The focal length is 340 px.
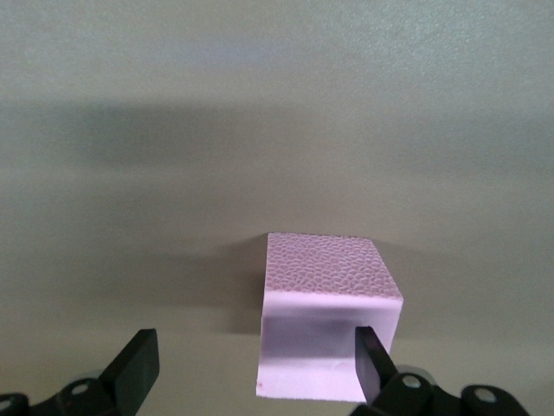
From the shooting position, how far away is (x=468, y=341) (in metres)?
0.222

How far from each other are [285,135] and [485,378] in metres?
0.220

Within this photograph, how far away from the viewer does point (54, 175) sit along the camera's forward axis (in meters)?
0.184

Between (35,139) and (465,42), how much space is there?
0.223 metres

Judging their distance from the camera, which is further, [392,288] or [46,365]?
[46,365]

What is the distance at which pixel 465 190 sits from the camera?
0.184 meters

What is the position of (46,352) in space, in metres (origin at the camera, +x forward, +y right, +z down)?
(0.230, -0.162, 0.099)

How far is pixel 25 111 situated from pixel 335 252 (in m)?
0.176

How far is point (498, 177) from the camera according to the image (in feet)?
0.593

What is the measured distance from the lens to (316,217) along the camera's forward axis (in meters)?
0.191

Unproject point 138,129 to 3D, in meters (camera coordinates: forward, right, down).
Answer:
(0.174, -0.074, -0.042)

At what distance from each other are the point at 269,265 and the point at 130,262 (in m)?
0.099

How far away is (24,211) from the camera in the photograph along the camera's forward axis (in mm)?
192

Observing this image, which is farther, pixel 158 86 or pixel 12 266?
pixel 12 266

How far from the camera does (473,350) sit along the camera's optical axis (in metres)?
0.224

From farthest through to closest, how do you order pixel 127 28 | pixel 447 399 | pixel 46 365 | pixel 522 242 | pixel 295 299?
pixel 46 365 → pixel 522 242 → pixel 127 28 → pixel 295 299 → pixel 447 399

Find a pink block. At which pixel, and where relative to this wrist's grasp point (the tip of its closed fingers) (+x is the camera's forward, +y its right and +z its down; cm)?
[325, 317], offset (-2.5, 3.0, -1.5)

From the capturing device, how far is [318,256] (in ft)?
0.544
